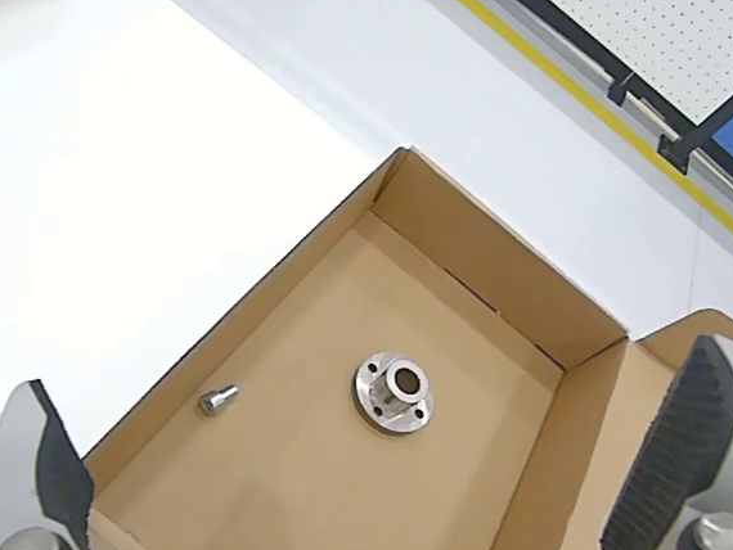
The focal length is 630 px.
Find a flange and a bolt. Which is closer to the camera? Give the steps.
Flange: at (392, 384), depth ~ 37.5 cm
Bolt: at (216, 400), depth ~ 33.6 cm
Compare the depths: 33.6 < 37.5
Closer: bolt
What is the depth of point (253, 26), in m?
1.339
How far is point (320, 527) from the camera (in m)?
0.333
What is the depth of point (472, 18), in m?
1.716
